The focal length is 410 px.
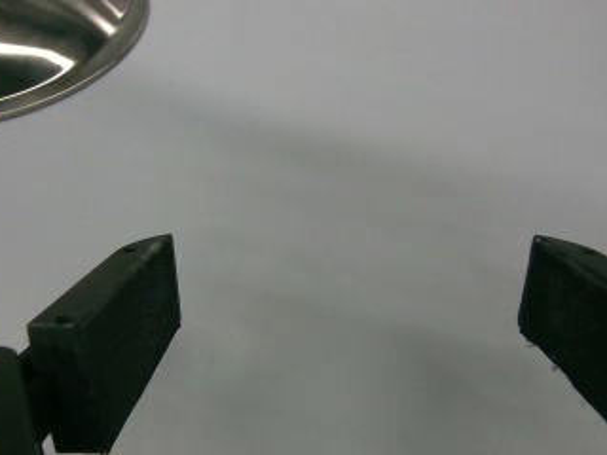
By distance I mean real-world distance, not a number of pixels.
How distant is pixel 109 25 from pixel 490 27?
0.18 m

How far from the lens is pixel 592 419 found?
11.3 cm

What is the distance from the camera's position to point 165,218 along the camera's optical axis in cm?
13.9

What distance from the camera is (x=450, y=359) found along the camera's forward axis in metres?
0.12

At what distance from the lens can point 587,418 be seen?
0.11 metres

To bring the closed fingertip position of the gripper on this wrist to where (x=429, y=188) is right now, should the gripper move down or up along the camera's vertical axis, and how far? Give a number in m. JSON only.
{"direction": "up", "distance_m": 0.021}

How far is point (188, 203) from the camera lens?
142 millimetres

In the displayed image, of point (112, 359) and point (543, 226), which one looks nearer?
point (112, 359)

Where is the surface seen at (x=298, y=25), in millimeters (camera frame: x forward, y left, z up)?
(198, 2, 97)

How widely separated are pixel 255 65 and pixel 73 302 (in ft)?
0.48

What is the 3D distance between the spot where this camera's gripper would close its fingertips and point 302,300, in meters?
0.03

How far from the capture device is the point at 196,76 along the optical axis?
0.575 ft

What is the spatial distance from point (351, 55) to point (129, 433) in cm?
16.9

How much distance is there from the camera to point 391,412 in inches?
4.40

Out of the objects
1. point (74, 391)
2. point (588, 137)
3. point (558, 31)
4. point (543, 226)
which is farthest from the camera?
point (558, 31)

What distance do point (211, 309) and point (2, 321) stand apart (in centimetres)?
5.8

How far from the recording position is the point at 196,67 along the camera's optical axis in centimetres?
17.8

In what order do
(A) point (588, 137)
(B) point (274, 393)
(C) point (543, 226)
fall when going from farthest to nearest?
(A) point (588, 137)
(C) point (543, 226)
(B) point (274, 393)

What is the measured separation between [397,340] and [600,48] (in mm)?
193

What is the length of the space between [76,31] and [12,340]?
0.13 m

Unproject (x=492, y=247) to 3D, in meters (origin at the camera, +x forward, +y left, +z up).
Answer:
(0.140, -0.065, -0.007)

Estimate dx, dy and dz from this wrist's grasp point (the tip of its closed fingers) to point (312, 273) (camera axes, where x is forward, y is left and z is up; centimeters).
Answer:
(1.9, 0.8, -0.8)

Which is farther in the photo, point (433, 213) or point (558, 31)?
point (558, 31)

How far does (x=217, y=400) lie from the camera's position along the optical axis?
11.1 centimetres

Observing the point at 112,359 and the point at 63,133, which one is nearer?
the point at 112,359

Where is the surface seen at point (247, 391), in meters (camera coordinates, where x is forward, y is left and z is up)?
(0.112, 0.015, -0.045)

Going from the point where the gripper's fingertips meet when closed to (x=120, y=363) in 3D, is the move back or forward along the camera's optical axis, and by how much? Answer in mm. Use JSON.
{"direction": "back", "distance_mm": 46}
